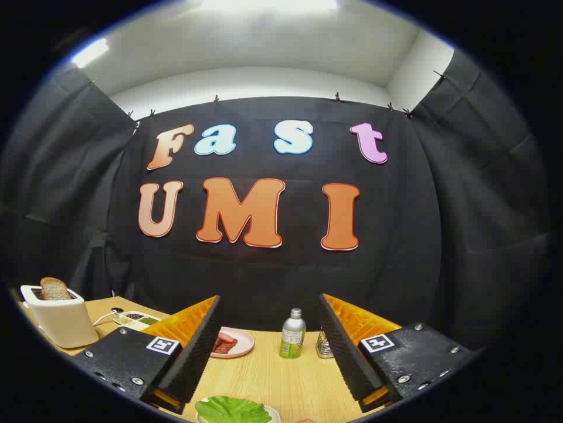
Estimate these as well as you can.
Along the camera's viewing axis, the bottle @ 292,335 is 15.1in out.
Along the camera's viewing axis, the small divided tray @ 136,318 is 16.7in out.
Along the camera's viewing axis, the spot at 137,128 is 40.2in out.
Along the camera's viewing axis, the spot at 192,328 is 3.2in out.
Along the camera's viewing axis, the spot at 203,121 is 38.6in out.
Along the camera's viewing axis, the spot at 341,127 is 36.2in out.
